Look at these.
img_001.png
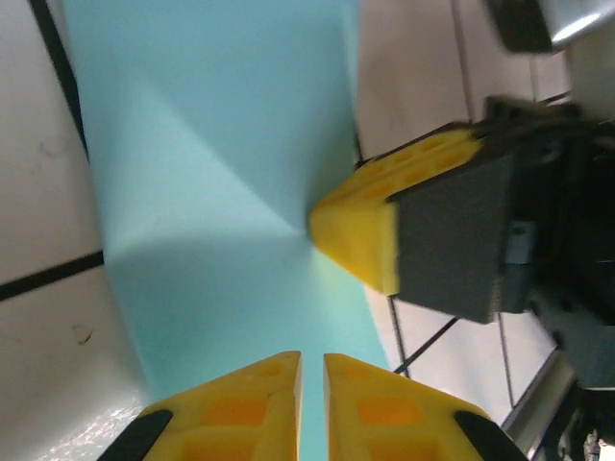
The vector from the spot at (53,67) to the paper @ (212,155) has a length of 46 millimeters.
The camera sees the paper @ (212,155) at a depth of 121 millimeters.
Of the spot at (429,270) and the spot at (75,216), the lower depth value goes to the spot at (75,216).
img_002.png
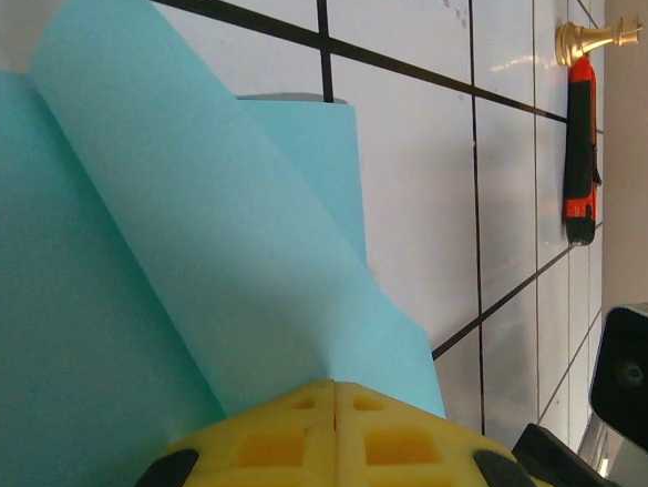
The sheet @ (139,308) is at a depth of 73 millimeters.
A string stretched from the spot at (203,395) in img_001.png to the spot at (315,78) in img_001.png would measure 121 millimeters.
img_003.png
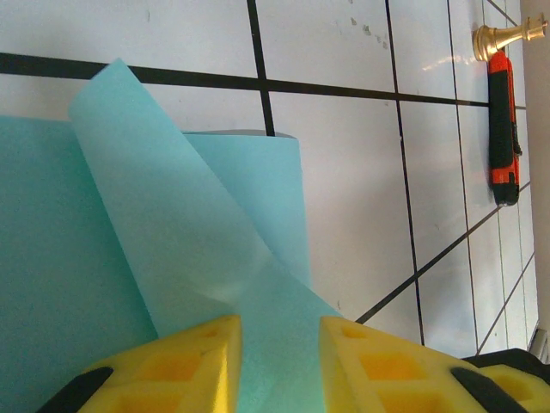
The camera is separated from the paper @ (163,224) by 81 millimeters.
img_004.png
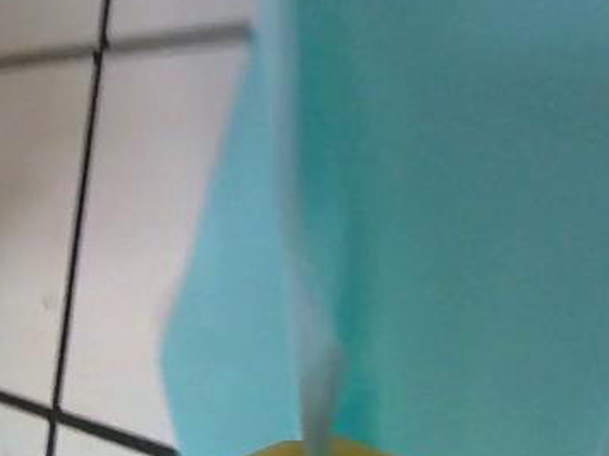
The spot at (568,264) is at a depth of 115 millimeters.
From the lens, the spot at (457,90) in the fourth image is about 128 millimeters away.
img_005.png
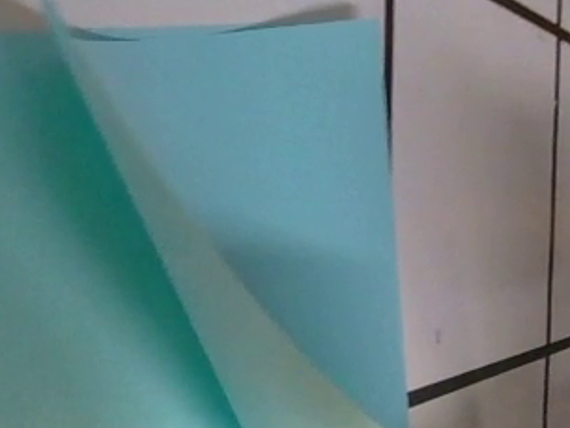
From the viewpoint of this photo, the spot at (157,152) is 110 millimeters away.
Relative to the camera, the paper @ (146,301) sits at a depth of 107 millimeters.
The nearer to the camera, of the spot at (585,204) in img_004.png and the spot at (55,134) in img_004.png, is the spot at (585,204) in img_004.png.
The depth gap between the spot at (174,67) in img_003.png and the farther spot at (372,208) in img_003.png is 71 millimeters.
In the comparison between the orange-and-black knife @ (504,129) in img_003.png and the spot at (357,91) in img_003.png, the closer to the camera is the spot at (357,91) in img_003.png.
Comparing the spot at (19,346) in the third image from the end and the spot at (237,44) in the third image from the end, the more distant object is the spot at (237,44) in the third image from the end.
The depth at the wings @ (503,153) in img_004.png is 122 millimeters.
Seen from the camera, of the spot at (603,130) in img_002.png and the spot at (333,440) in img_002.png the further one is the spot at (603,130) in img_002.png.
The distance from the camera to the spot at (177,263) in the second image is 74 millimeters.
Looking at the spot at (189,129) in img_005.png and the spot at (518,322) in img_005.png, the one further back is the spot at (518,322) in img_005.png.
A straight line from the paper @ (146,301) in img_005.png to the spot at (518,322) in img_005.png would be 143 millimeters long.
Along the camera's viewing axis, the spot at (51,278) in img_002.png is 63 millimeters out.
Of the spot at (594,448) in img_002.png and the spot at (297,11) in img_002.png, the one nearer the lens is the spot at (297,11) in img_002.png.
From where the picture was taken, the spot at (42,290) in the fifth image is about 95 millimeters away.
